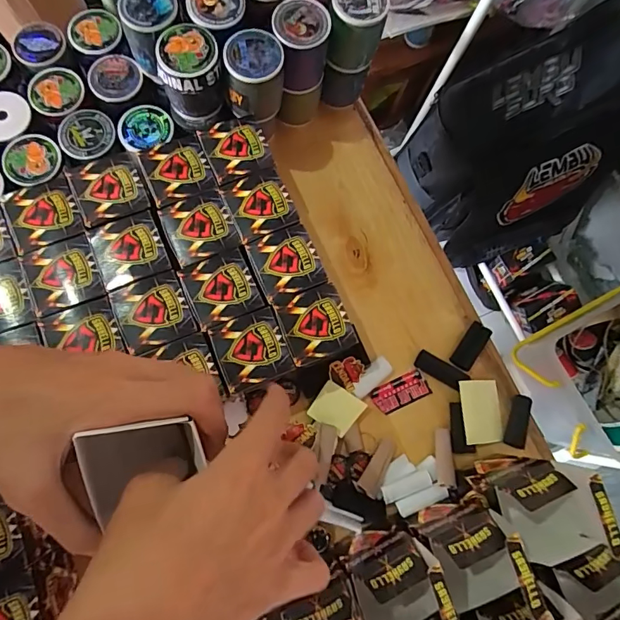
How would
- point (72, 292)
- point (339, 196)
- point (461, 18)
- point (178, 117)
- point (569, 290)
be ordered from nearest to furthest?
1. point (72, 292)
2. point (178, 117)
3. point (339, 196)
4. point (461, 18)
5. point (569, 290)

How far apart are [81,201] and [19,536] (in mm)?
283

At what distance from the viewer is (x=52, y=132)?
44.4 cm

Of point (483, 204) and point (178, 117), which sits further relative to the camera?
point (483, 204)

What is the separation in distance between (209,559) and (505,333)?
50.40 inches

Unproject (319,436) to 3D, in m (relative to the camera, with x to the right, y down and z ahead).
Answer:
(0.009, 0.125, 0.446)

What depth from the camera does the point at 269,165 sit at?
16.85 inches

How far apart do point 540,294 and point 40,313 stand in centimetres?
116.2

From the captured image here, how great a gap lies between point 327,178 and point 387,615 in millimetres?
440

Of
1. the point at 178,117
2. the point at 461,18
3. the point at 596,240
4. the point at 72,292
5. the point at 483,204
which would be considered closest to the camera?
the point at 72,292

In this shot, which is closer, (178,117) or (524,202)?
(178,117)

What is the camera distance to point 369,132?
53.6cm

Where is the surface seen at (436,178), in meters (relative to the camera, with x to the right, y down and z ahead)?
(0.274, -0.288, 0.984)

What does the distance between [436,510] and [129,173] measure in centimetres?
42.9

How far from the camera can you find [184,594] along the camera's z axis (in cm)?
17.3

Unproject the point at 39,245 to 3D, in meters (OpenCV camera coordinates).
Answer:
(-0.241, -0.058, 0.388)

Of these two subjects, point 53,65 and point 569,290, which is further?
point 569,290

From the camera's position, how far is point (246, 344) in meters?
0.39

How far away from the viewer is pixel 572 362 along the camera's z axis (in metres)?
1.10

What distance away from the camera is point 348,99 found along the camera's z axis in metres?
0.53

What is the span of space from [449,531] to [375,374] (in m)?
0.15

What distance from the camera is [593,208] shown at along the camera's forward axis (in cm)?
123.2

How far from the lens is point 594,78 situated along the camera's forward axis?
36.26 inches
